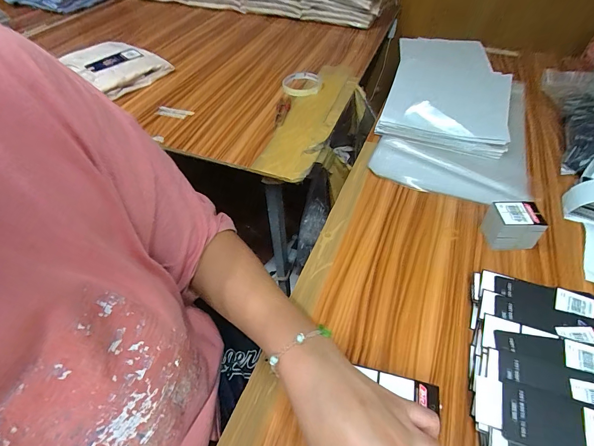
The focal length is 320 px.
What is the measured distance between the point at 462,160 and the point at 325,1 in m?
0.672

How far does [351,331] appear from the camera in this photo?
13.69 inches

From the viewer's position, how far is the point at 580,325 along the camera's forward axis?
31.9 cm

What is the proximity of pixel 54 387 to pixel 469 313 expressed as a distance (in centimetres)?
37.3

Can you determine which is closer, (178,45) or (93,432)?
(93,432)

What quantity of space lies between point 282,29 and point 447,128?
75.7 centimetres

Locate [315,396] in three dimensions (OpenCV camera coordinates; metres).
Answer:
(0.013, 0.122, 0.229)

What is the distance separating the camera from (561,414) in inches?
10.75

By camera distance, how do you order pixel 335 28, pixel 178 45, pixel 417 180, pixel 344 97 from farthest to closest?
pixel 178 45, pixel 335 28, pixel 344 97, pixel 417 180

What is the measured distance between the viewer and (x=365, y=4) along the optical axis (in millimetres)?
895

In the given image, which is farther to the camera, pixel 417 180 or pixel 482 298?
pixel 417 180

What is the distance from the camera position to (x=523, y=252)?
411mm

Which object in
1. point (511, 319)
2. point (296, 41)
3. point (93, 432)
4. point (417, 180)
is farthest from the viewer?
point (296, 41)

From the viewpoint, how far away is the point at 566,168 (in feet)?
1.659

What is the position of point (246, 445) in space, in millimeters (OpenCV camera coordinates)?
(-43, 192, 280)

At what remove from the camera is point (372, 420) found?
0.221 metres

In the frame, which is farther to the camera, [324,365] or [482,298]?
[482,298]

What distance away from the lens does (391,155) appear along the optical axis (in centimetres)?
56.4

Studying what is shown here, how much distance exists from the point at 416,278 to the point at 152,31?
132.5 cm

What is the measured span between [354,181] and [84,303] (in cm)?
40.1

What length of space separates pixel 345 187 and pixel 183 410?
34.8 cm

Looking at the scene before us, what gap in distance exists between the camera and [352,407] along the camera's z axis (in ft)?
0.734

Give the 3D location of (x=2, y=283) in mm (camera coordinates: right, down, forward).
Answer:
(-138, 28, 152)
